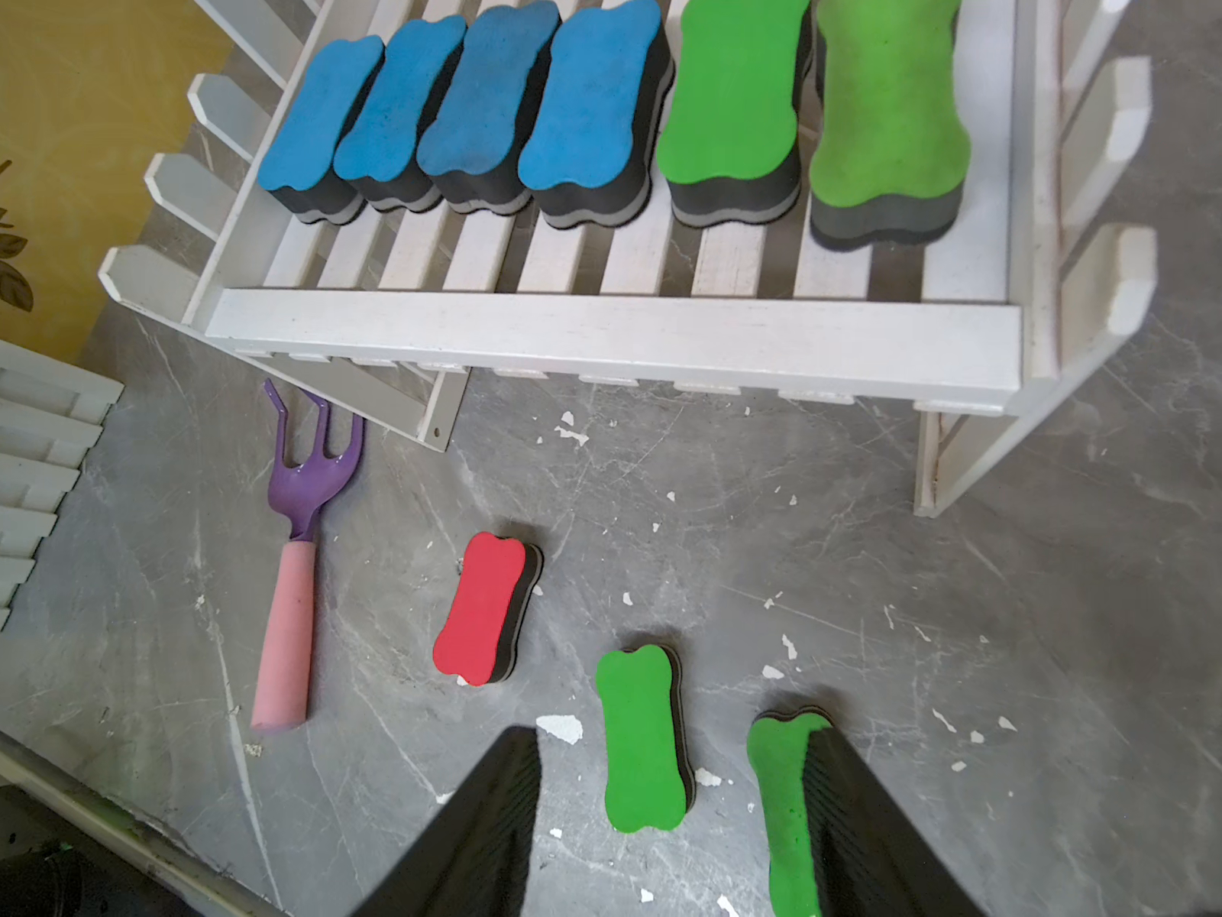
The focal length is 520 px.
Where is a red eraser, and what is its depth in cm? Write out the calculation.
Location: (475, 644)
Edges: (455, 599), (521, 621)
Size in pixels = √((521 − 455)² + (621 − 599)²) = 70 px
Real size ≈ 3.8 cm
Depth = focal length × real size / size in pixels = 520 × 3.8 / 70 = 28.2 cm
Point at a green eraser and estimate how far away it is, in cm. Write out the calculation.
Location: (648, 788)
Edges: (606, 741), (683, 735)
Size in pixels = √((683 − 606)² + (741 − 735)²) = 77 px
Real size ≈ 3.6 cm
Depth = focal length × real size / size in pixels = 520 × 3.6 / 77 = 24.3 cm
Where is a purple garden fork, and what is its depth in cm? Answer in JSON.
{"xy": [302, 485], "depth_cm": 34.9}
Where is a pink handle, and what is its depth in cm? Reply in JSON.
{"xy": [282, 695], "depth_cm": 29.4}
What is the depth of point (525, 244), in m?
0.186
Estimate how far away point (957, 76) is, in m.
0.151
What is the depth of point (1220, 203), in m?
0.246
